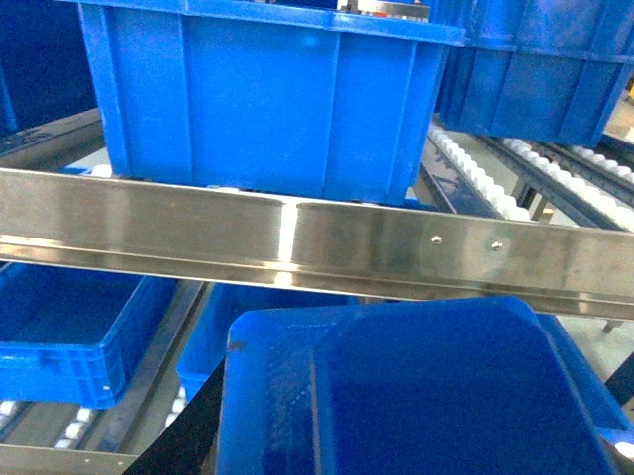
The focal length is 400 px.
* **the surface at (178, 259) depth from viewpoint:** 37.0 centimeters
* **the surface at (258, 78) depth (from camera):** 34.2 centimeters
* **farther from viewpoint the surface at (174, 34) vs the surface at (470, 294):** The surface at (470, 294)
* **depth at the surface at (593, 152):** 75.6 centimeters
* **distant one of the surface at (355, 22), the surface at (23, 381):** The surface at (23, 381)
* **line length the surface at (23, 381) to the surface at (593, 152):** 111.7 centimeters
